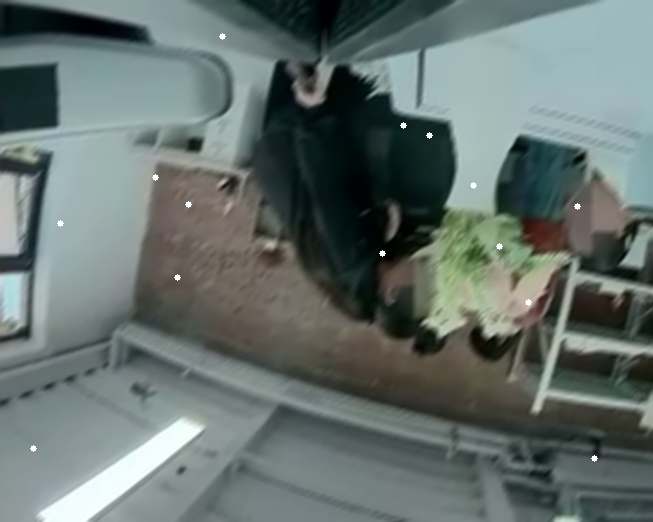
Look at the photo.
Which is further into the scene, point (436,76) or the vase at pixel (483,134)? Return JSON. {"value": "point (436,76)"}
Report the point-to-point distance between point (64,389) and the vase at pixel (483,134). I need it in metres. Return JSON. {"value_m": 3.55}
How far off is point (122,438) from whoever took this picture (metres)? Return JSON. {"value_m": 2.29}
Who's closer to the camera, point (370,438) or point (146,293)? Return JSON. {"value": "point (370,438)"}
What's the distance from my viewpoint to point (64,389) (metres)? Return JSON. {"value_m": 2.60}
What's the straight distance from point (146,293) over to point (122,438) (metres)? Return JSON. {"value_m": 1.68}
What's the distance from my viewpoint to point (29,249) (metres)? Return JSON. {"value_m": 2.55}
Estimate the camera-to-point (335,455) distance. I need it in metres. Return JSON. {"value_m": 2.74}
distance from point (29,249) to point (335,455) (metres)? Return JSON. {"value_m": 3.13}
